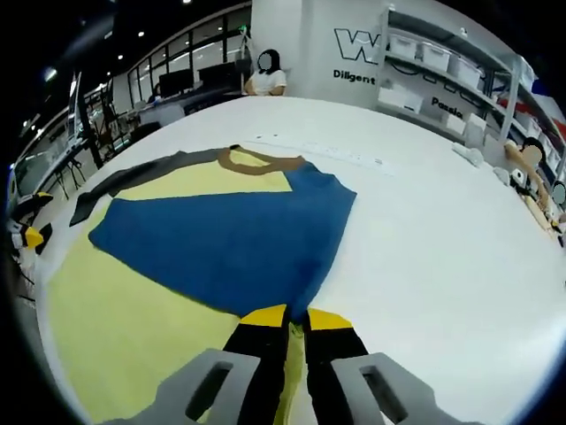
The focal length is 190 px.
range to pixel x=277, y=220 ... 7 inches
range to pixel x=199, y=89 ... 76 inches
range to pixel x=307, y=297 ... 5 inches
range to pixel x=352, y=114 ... 22 inches
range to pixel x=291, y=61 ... 62 inches
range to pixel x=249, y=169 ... 10 inches
